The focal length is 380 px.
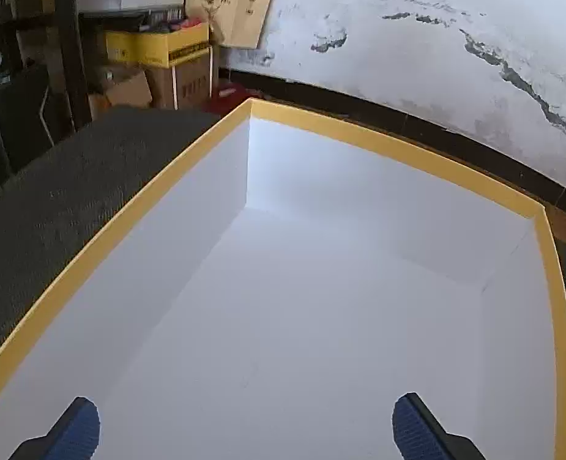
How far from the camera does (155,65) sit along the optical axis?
1.108 meters

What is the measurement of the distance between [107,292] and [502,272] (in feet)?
0.957

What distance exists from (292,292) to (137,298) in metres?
0.119

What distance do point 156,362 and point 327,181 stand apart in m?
0.189

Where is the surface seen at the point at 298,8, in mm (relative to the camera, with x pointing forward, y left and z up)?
(1354, -89, 919)

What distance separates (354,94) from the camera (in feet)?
5.003

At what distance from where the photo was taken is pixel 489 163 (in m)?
1.461

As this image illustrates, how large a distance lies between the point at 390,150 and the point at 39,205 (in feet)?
1.090

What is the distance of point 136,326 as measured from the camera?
0.705 feet

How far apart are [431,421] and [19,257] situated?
33.6 cm

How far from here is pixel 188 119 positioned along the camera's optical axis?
1.589ft

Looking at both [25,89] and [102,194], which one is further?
[25,89]

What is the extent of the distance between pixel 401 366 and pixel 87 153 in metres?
0.400

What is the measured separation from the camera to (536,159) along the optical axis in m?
1.355

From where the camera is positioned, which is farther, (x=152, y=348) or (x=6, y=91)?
(x=6, y=91)

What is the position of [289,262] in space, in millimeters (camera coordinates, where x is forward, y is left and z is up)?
(303, -5, -26)

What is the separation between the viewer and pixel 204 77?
1.354 m

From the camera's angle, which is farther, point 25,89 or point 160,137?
point 25,89

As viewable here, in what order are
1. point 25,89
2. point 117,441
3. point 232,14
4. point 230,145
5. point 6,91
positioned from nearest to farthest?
1. point 117,441
2. point 230,145
3. point 6,91
4. point 25,89
5. point 232,14

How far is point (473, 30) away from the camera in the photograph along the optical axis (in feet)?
3.833

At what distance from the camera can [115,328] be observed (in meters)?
0.190

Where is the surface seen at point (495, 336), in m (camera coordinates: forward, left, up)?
(0.249, -0.167, -0.074)

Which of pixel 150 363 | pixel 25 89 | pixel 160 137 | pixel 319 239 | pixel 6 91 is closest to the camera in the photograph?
pixel 150 363
